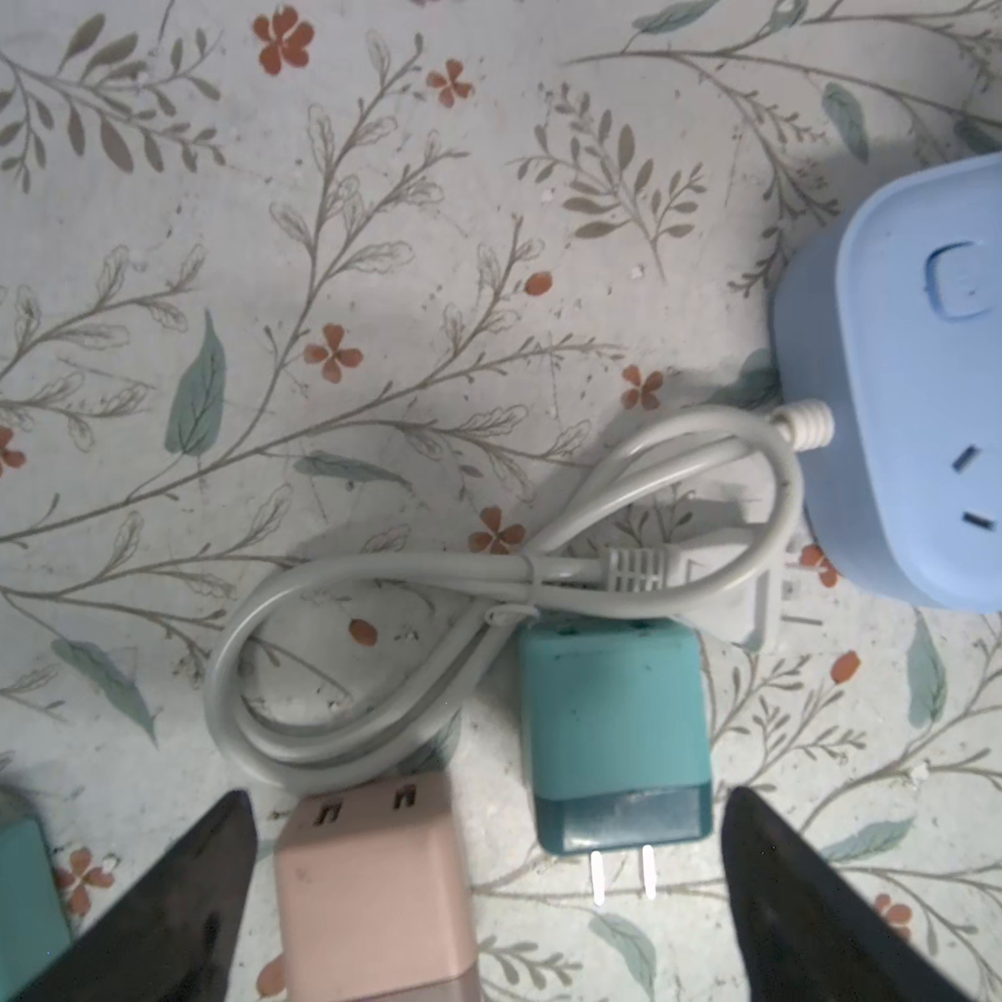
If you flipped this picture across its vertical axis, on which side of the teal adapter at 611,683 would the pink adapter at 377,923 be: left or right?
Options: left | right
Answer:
right
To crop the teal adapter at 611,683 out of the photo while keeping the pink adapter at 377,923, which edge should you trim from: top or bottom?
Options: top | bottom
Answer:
top
